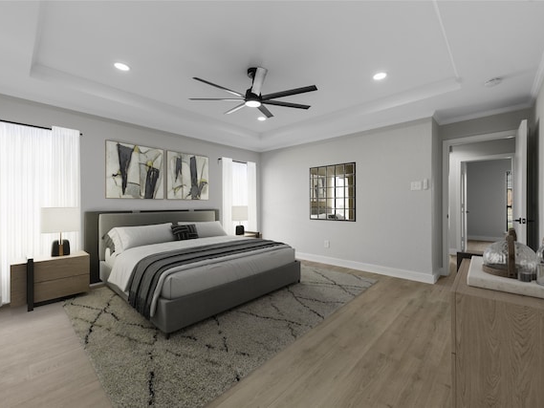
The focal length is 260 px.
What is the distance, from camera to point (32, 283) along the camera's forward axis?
2.79 meters

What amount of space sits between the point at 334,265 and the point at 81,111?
4663 millimetres

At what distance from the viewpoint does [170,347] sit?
2.12m

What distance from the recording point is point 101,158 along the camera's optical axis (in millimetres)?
3693

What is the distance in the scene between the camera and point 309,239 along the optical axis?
5.34 meters

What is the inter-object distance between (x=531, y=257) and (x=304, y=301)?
2.13 metres

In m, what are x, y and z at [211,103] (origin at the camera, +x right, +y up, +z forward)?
(-0.84, 1.40, 3.62)

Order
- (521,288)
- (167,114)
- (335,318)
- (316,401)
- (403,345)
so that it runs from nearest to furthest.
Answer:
(521,288) → (316,401) → (403,345) → (335,318) → (167,114)

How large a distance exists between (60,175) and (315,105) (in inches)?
139

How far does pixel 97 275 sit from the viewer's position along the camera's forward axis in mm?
3606

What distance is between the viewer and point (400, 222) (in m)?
4.20

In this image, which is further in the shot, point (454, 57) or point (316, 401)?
point (454, 57)

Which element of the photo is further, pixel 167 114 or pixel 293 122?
pixel 293 122

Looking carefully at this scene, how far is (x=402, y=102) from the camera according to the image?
349cm

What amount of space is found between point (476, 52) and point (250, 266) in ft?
9.67

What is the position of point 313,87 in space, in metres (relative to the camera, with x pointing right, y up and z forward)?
(0.37, 1.07, 2.42)

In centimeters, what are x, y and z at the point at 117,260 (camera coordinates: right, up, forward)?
(-184, -67, 306)

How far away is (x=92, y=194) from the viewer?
3.60 m

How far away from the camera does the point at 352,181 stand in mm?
4722

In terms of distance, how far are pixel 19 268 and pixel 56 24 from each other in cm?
250

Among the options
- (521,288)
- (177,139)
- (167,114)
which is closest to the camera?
(521,288)

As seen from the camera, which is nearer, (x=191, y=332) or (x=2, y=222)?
(x=191, y=332)

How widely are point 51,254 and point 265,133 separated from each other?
153 inches
